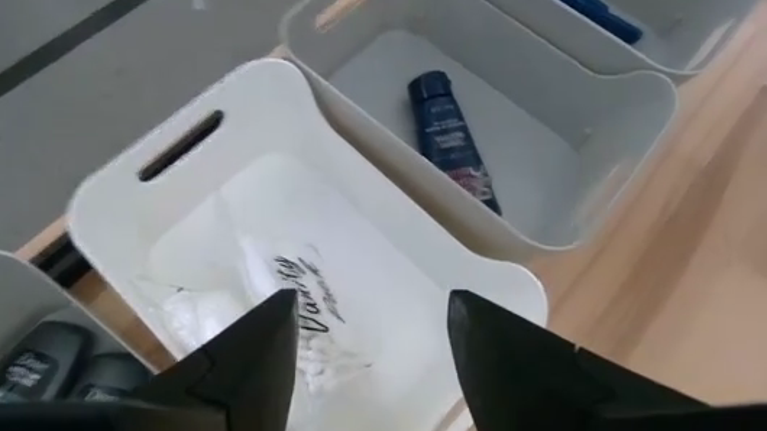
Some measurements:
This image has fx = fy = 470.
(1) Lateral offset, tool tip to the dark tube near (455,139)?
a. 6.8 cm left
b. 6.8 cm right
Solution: b
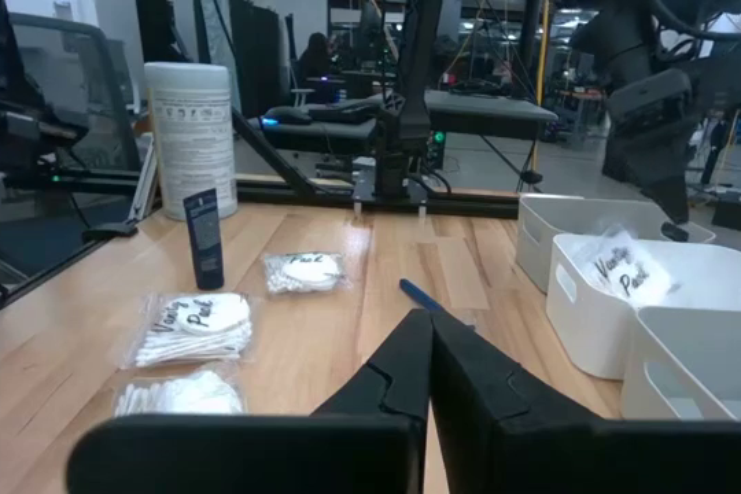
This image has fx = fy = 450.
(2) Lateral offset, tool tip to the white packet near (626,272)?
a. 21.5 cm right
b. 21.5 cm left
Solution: a
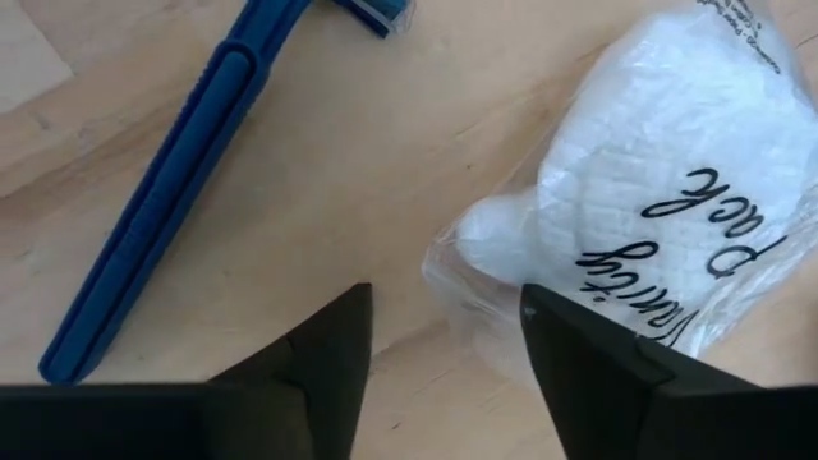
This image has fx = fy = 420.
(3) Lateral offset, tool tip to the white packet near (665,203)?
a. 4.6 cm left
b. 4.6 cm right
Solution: b
